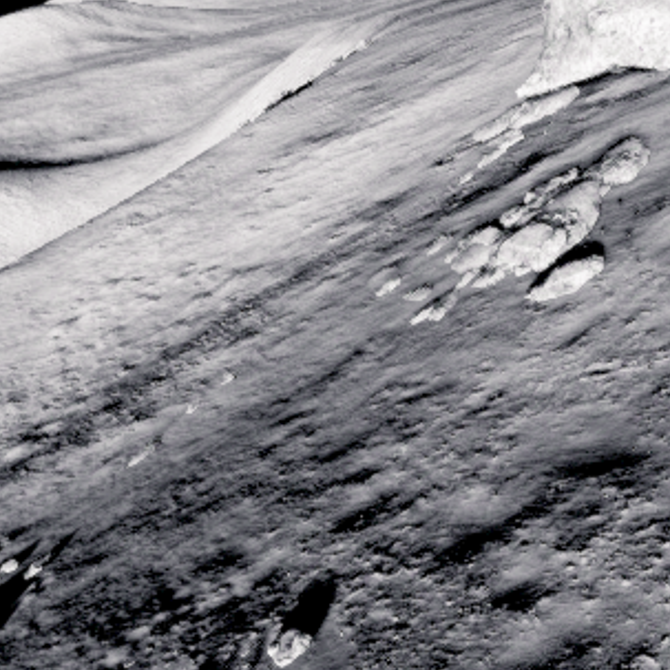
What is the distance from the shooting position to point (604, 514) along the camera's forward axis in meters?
6.79

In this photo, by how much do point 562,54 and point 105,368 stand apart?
19.6 metres

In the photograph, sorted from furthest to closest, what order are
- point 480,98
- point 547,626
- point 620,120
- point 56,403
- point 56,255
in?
1. point 56,255
2. point 480,98
3. point 56,403
4. point 620,120
5. point 547,626

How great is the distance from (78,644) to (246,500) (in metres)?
3.16

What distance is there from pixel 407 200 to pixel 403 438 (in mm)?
15281

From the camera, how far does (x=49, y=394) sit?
1173 inches

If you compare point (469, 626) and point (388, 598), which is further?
point (388, 598)

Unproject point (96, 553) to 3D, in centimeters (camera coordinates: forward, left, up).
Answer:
(1387, 434, -415)

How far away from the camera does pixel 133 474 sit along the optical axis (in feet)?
56.0

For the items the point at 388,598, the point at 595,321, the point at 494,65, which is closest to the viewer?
the point at 388,598

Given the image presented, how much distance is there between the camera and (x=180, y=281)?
33.5m

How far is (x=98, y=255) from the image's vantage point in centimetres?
4266

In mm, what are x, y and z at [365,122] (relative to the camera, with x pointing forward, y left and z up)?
(38491, -1932, 10608)

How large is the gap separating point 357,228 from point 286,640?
18959mm

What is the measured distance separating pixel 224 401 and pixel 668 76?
595 inches

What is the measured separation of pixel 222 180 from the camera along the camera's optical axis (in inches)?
1707

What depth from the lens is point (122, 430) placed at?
21180 millimetres

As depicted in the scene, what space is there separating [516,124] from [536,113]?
71 cm

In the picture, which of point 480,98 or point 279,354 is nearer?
point 279,354

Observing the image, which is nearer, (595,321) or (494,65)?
(595,321)

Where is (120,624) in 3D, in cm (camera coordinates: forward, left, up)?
(1067, 307, -428)

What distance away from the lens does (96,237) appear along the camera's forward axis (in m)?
45.4

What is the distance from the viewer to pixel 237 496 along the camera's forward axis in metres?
12.4
